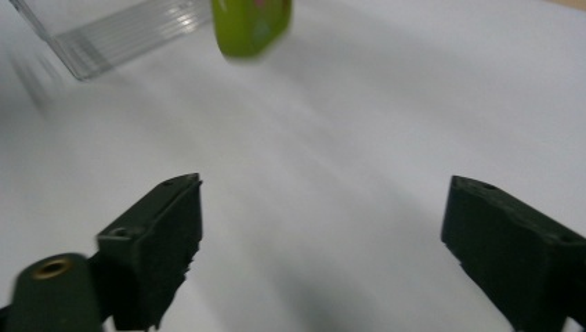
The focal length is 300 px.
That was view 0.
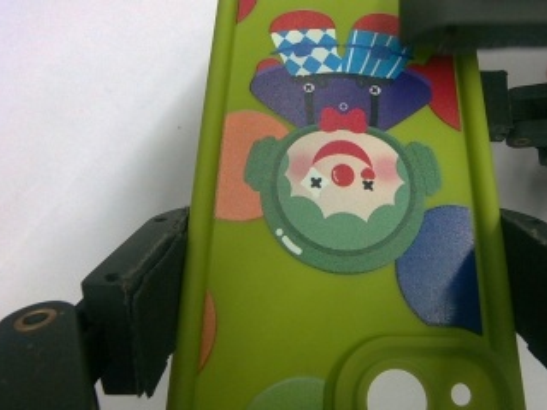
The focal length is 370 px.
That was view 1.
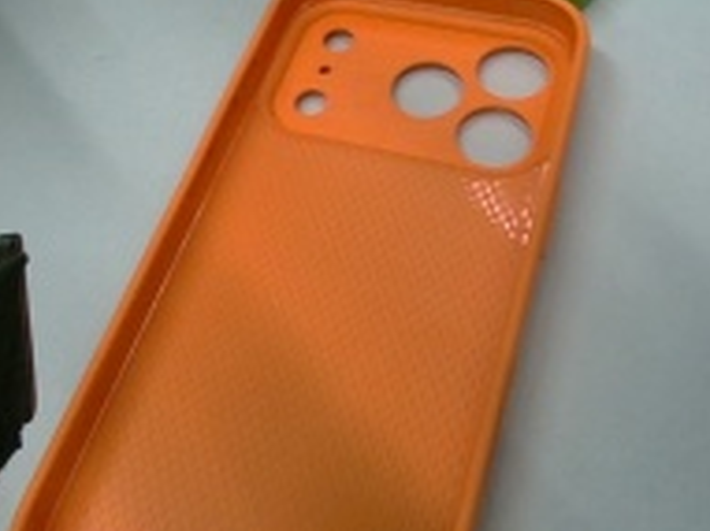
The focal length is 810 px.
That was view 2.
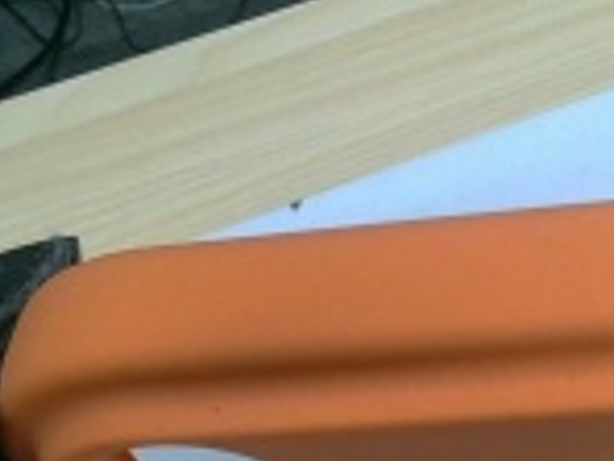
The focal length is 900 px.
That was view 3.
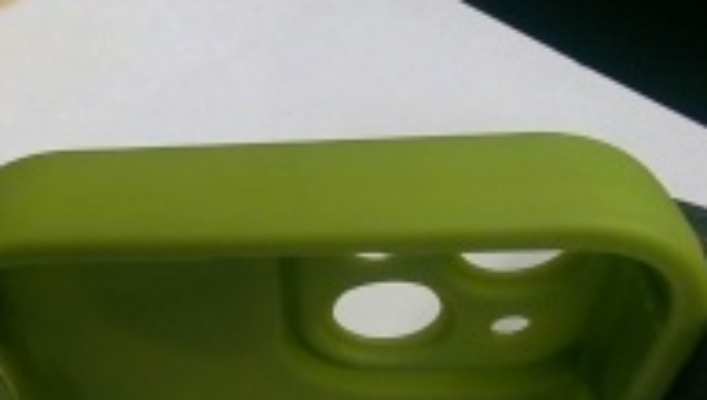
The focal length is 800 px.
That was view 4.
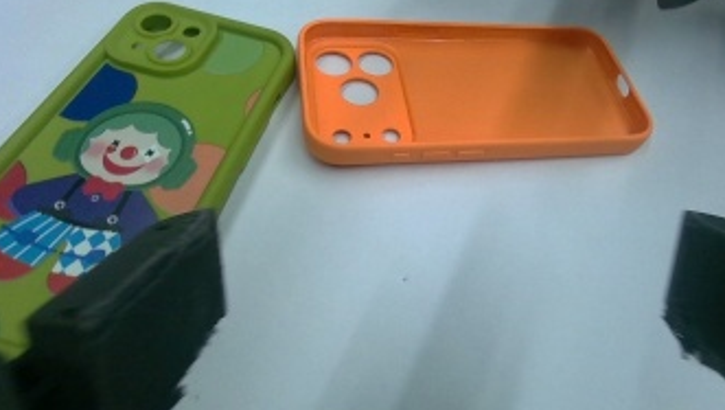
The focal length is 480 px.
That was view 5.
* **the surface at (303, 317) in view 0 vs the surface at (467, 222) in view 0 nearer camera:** The surface at (467, 222) in view 0
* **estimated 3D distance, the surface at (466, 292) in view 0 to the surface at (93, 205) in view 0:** 204 mm
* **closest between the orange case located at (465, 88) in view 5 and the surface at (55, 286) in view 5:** The surface at (55, 286) in view 5
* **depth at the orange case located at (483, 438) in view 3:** 64 mm
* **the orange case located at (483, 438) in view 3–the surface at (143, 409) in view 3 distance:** 25 mm
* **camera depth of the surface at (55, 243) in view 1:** 170 mm
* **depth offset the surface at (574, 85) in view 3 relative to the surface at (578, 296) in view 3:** 240 mm
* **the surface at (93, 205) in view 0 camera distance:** 177 mm
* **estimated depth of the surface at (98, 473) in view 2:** 154 mm
